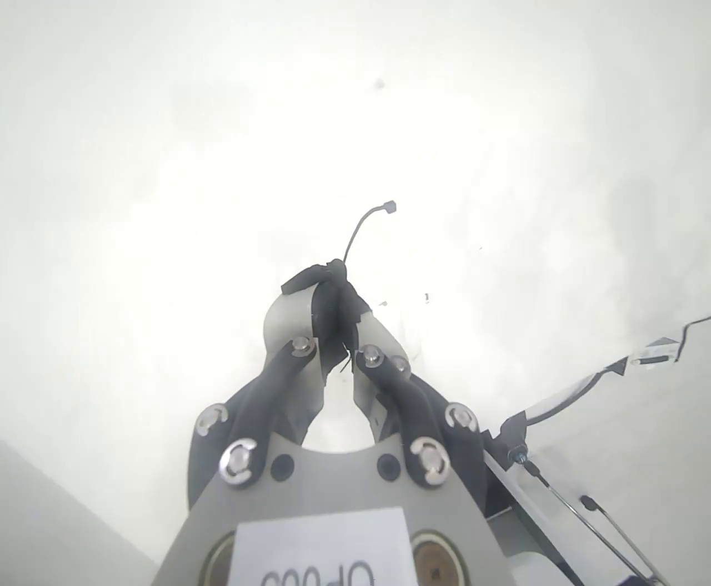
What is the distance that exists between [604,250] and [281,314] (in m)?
0.375

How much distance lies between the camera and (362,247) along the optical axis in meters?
0.256

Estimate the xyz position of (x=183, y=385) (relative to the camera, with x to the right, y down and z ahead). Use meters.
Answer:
(-0.176, 0.105, 0.276)

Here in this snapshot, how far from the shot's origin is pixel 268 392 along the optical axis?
75 millimetres

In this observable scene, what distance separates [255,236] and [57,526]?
44.4 cm

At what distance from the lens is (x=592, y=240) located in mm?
278

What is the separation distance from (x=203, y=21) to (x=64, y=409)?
0.404 meters

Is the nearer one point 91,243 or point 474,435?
point 474,435

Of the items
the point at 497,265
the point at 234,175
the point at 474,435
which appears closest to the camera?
the point at 474,435

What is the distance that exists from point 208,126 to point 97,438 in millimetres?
359

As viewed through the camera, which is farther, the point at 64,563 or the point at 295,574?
the point at 64,563

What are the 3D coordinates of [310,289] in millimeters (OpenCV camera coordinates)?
(-14, -1, 110)

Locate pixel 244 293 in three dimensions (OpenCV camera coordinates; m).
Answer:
(-0.102, 0.003, 0.257)

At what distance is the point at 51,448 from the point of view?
28.1cm

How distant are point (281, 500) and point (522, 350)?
347 mm

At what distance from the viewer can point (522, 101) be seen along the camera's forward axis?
0.776ft

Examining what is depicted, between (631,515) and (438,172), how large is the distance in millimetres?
2506

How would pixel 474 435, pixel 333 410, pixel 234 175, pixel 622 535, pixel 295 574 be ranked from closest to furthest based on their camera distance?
pixel 295 574 → pixel 474 435 → pixel 234 175 → pixel 333 410 → pixel 622 535

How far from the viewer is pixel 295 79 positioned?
0.216m

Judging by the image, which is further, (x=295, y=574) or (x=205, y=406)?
(x=205, y=406)

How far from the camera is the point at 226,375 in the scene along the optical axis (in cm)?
27.7

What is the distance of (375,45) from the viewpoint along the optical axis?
21.5 cm

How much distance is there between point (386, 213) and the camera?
25.0 cm
